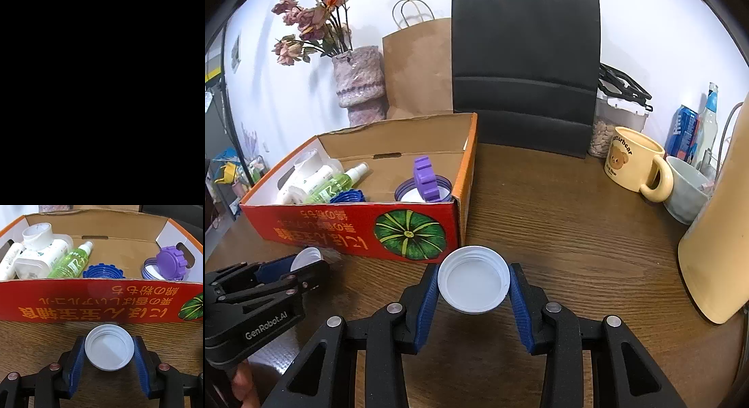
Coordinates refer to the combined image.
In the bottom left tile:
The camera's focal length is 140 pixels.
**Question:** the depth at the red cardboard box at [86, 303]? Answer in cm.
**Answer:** About 12 centimeters from the camera.

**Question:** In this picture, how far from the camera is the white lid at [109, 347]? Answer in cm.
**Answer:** Estimated at 11 centimeters.

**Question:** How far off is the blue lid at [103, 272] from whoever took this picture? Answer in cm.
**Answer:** Close to 18 centimeters.

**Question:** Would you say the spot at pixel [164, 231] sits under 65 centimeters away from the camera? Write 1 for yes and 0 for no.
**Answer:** 1

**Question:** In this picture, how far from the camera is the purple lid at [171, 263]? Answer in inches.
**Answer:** About 7 inches.

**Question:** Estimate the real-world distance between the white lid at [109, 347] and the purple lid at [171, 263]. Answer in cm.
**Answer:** Straight line: 15 centimeters.

